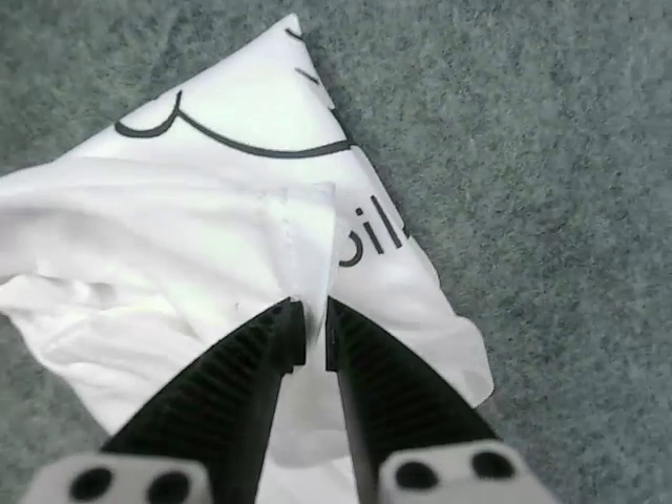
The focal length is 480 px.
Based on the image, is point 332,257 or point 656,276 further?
point 656,276

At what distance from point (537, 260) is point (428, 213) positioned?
2.00 inches

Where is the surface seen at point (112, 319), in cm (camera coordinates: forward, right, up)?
(15.0, -6.8, -2.3)

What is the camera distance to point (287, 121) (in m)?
0.152

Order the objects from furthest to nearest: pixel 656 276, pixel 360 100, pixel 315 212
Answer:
pixel 656 276, pixel 360 100, pixel 315 212

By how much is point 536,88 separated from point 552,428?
0.485ft

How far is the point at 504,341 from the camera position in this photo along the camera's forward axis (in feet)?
0.663

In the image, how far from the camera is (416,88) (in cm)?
17.4

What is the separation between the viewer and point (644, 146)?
190 millimetres

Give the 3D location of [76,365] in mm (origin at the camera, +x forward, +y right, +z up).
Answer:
(154, -82, -39)

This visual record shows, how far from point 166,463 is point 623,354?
206 mm

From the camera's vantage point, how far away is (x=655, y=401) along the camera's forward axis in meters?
0.219

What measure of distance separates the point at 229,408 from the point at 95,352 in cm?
8.3

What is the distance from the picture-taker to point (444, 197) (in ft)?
0.604

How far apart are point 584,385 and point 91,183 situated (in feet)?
0.696

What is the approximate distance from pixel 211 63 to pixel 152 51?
19mm

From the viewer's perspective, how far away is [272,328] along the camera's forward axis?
120mm

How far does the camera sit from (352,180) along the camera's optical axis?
148mm

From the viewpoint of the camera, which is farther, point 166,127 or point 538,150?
point 538,150

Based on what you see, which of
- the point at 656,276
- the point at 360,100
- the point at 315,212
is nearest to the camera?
the point at 315,212

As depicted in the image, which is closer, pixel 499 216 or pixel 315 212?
pixel 315 212

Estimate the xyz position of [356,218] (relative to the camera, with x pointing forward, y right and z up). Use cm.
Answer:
(14.9, 0.8, 0.8)

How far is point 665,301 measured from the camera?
0.207 metres
